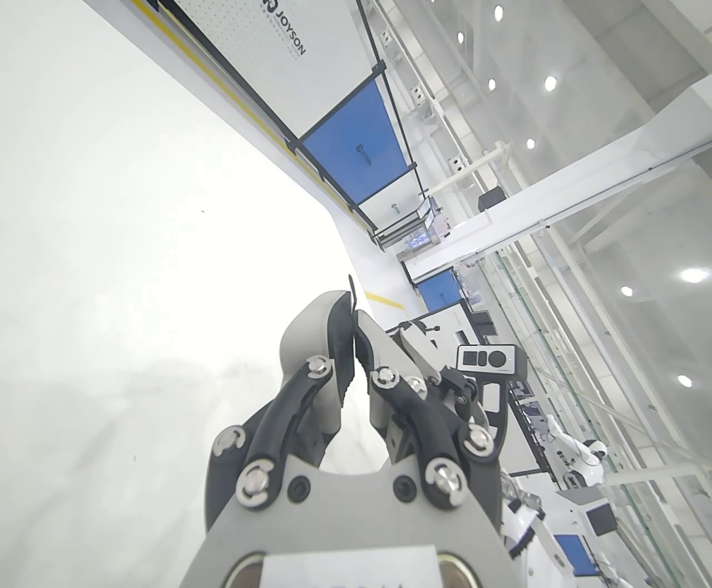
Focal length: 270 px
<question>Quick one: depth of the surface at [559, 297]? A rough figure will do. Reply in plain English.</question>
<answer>Along the camera's viewing axis, the surface at [559, 297] is 4.1 metres out.</answer>
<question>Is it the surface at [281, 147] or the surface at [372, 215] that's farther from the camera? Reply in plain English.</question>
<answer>Of the surface at [281, 147] and the surface at [372, 215], the one with the larger depth is the surface at [372, 215].</answer>
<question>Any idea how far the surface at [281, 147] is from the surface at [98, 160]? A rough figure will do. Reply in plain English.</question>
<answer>In the real scene, the surface at [281, 147] and the surface at [98, 160] are separated by 2.5 metres, point to point.</answer>
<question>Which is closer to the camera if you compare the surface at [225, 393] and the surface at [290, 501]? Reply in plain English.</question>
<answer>Looking at the surface at [225, 393] and the surface at [290, 501], the camera sits closer to the surface at [290, 501].</answer>
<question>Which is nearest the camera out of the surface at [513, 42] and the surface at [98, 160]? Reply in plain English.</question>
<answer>Comparing the surface at [513, 42] and the surface at [98, 160], the smaller distance from the camera belongs to the surface at [98, 160].</answer>
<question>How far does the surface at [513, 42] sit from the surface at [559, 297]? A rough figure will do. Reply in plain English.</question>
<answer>The vector from the surface at [559, 297] to the surface at [513, 42] has a length of 3.6 metres.</answer>
